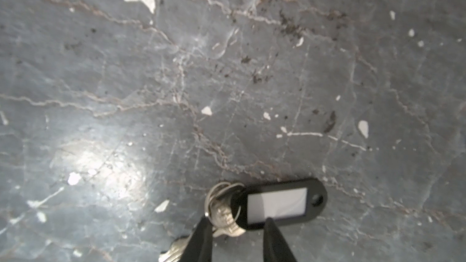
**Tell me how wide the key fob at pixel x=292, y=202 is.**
2.2 cm

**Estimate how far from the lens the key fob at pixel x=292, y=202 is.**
10.2 cm

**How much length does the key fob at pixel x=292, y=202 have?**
4.9 cm

